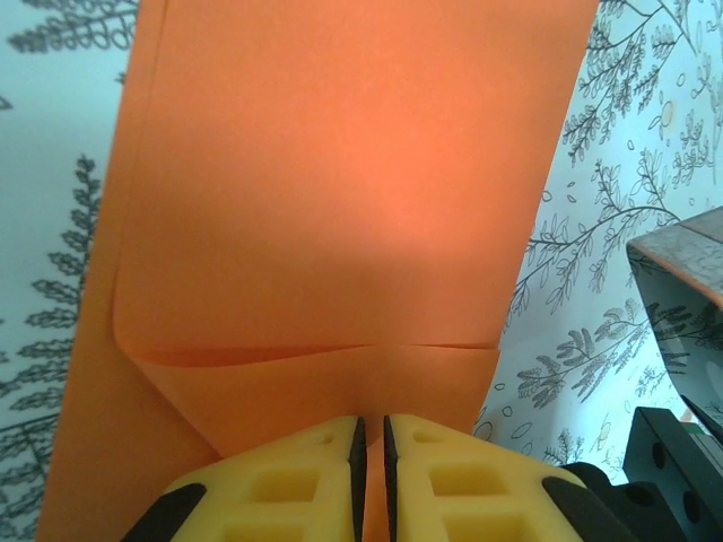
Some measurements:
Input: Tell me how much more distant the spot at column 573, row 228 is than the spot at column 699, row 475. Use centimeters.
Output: Around 3.2 centimeters
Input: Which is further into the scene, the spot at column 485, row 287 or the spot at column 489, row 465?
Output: The spot at column 485, row 287
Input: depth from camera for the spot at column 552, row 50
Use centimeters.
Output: Around 10.6 centimeters
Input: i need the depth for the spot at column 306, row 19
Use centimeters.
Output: Around 6.7 centimeters
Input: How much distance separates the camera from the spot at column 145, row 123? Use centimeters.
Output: Around 5.7 centimeters
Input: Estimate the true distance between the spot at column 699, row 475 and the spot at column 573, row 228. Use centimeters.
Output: Around 7.0 centimeters
